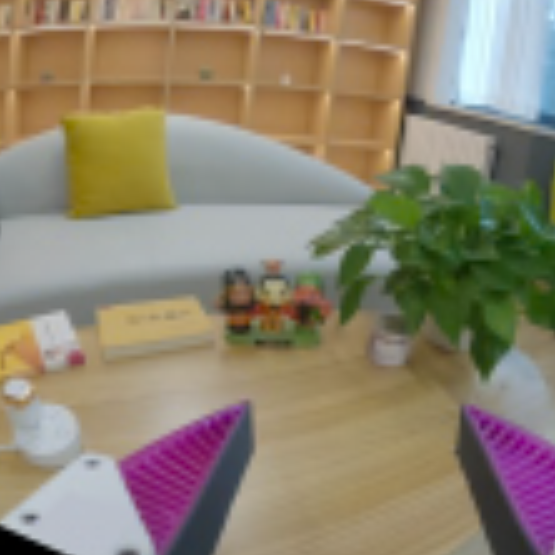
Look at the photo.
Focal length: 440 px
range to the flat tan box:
74 cm.
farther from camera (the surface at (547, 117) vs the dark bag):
Not in the image.
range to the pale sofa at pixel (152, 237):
128 cm.
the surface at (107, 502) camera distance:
9 cm.
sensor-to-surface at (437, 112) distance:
290 cm.
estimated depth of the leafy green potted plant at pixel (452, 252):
61 cm.
